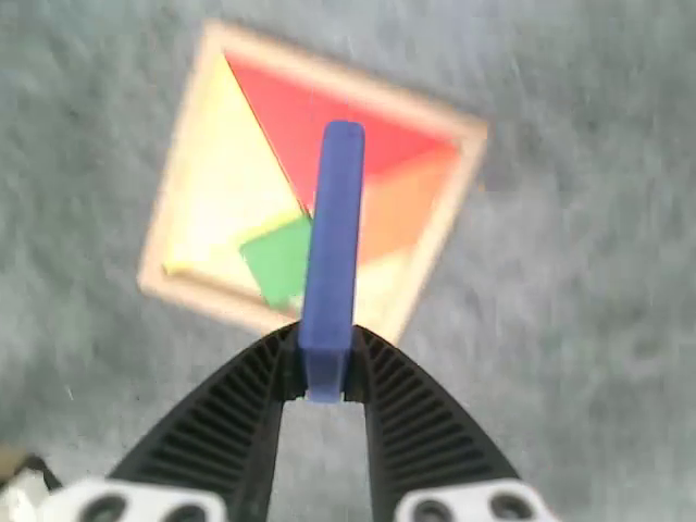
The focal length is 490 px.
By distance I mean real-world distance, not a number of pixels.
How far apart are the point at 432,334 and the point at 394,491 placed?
0.172 m

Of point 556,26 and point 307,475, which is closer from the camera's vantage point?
point 556,26

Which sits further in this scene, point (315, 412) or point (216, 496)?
point (315, 412)

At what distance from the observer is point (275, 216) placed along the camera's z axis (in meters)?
0.226

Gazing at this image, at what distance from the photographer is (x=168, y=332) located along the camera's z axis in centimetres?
25.2

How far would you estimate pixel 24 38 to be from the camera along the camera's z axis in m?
0.215

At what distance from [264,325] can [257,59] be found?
123mm

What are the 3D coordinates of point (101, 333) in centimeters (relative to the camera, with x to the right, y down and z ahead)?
(-12.3, 4.0, 25.4)

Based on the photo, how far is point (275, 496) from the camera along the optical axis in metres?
0.280

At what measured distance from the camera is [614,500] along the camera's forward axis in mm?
268

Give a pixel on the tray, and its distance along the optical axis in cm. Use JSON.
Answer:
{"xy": [182, 123], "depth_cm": 21.7}

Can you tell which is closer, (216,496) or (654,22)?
(216,496)

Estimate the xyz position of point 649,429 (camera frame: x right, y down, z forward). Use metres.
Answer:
(0.158, 0.089, 0.255)

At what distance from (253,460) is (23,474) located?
0.255m

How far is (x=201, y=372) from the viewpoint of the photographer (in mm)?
258

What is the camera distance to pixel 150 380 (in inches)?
10.25

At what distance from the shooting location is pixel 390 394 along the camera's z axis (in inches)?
3.97
